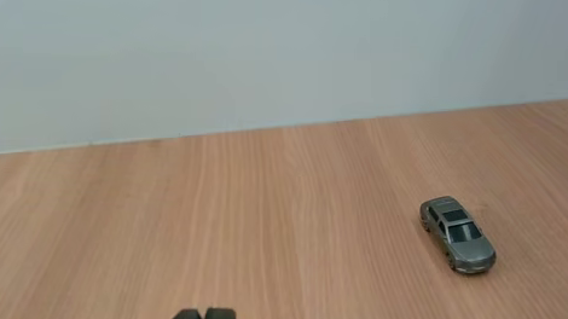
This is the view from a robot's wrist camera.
Ignore everything else; how wide is the small grey toy car? [inches]
=> roughly 1.0 in
Camera-to-small grey toy car range? [inches]
=> I'd estimate 11.3 in.
